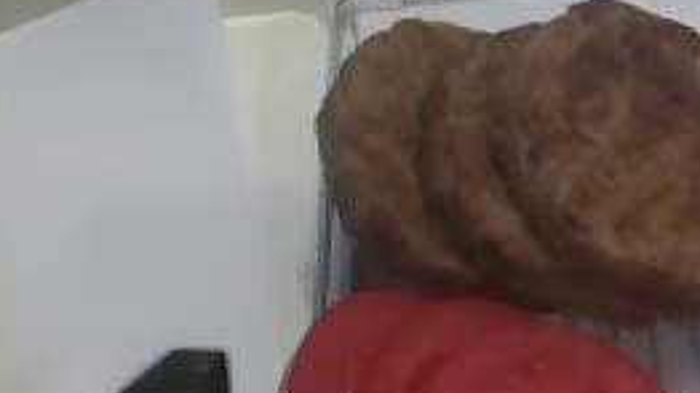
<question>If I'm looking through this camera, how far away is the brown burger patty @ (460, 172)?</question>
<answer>Around 12.8 inches.</answer>
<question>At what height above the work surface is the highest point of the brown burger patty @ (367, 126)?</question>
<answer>Around 2.4 inches.</answer>
